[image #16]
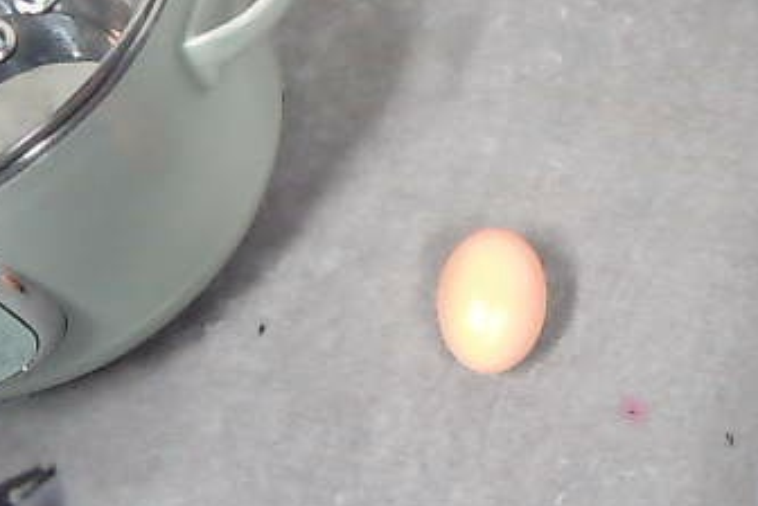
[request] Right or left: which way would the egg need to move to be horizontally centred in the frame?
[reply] Left
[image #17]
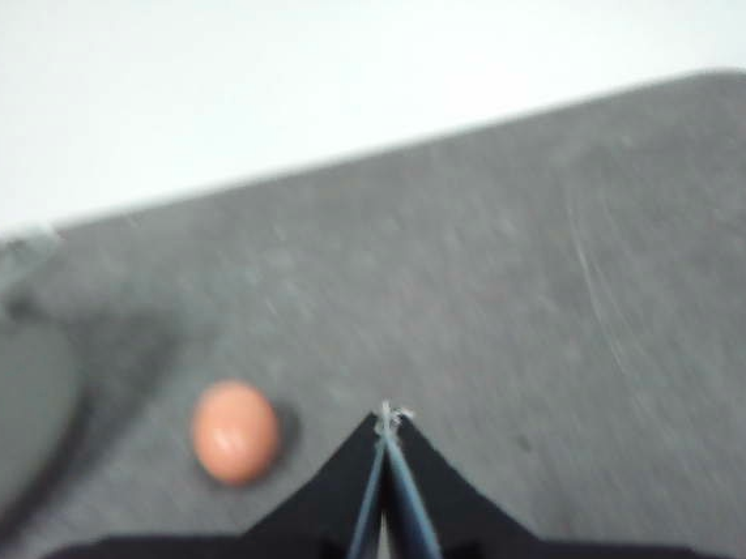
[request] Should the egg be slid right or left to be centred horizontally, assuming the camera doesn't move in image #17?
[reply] Right
